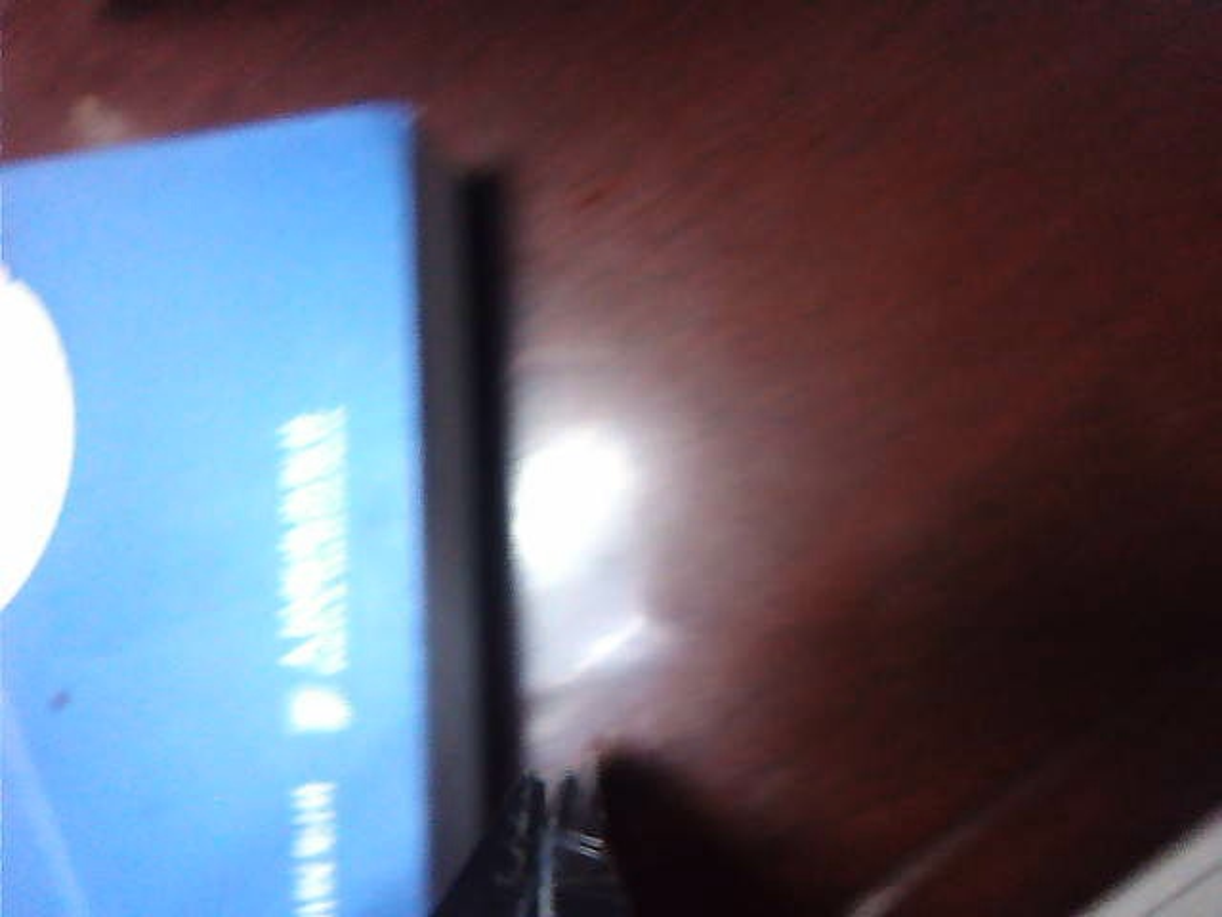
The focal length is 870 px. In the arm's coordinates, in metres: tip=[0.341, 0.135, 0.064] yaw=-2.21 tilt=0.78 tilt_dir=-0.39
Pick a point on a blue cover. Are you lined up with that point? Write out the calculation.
Blue cover: at (214, 629)
Going straight down, the gripper lands at: (590, 767)
Error right in the picture ~ -0.041 m
Error up in the picture ~ 0.016 m
Picture right, in the arm's axes = (cos(yaw), sin(yaw)) = (cos(-2.21), sin(-2.21)) = (-0.597, -0.803)
Picture up, in the arm's axes = (-sin(yaw), cos(yaw)) = (0.803, -0.597)
Move = error right * picture right + error up * picture up = -0.041 * (-0.597, -0.803) + 0.016 * (0.803, -0.597) = (0.037, 0.023) m
Goal = tip + move = (0.341, 0.135) + (0.037, 0.023) = (0.378, 0.158) m
Distance to move = sqrt(0.037**2 + 0.023**2) = 0.044 m
Lined up (within 0.02 m)? 0.044 >= 0.02, so no
